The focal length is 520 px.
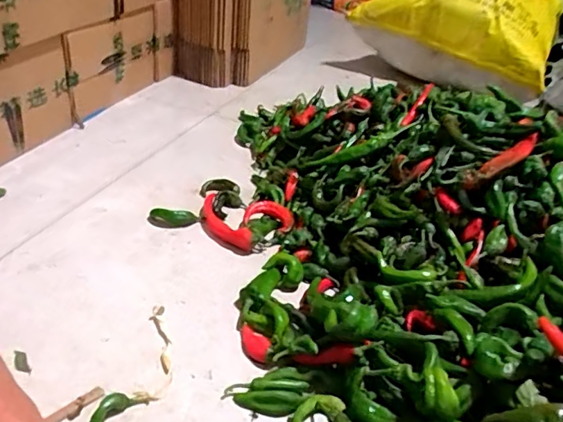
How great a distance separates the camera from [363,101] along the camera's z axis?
85.3cm

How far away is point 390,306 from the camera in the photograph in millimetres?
533

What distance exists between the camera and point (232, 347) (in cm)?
57.3

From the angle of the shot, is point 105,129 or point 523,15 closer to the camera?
point 105,129

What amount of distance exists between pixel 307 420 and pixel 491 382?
17.7 centimetres

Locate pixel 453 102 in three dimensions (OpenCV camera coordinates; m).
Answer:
(0.240, -0.152, 0.722)

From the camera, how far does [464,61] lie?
49.45 inches

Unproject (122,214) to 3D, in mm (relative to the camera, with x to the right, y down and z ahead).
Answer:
(-237, 5, 770)

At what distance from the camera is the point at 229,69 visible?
4.298 feet

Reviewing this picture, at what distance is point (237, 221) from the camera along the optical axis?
77.2 cm

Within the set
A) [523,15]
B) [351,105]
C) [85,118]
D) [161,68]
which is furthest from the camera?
[161,68]

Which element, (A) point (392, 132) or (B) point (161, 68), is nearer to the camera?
(A) point (392, 132)

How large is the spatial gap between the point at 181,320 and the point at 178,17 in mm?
939

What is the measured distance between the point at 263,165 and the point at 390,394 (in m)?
0.54

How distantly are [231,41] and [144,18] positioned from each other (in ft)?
0.72

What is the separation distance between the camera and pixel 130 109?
43.98 inches

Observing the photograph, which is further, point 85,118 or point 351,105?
point 85,118

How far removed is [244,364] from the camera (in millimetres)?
551

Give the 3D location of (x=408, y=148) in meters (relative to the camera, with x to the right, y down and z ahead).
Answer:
(0.178, -0.088, 0.726)

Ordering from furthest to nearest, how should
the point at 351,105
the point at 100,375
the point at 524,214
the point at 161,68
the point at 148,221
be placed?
1. the point at 161,68
2. the point at 351,105
3. the point at 148,221
4. the point at 524,214
5. the point at 100,375

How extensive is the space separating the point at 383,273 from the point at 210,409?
0.24 meters

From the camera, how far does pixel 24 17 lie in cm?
85.5

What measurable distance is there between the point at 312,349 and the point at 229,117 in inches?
28.65
